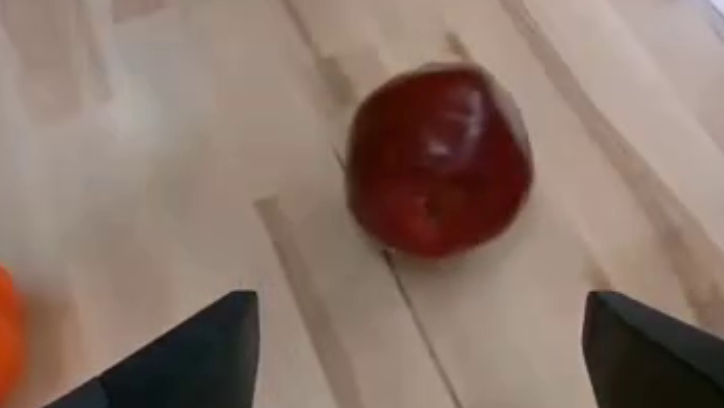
<question>Find the distance between point 473,207 and the camera. [cm] Return JSON.</question>
<answer>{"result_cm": 25.3}</answer>
<question>What is the Euclidean distance between point 9,146 and point 473,207, in cm? Return JSON.</question>
<answer>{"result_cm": 22.4}</answer>
<question>For the log: distance between point 306,248 and point 637,282, in cm? Return JSON.</question>
<answer>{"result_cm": 14.8}</answer>
<question>what is distance of point 9,146 to the camera
[cm] Return JSON.</question>
<answer>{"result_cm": 32.6}</answer>
<question>What's the depth of point 306,248 in this frame, in cm? Return JSON.</question>
<answer>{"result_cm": 30.4}</answer>
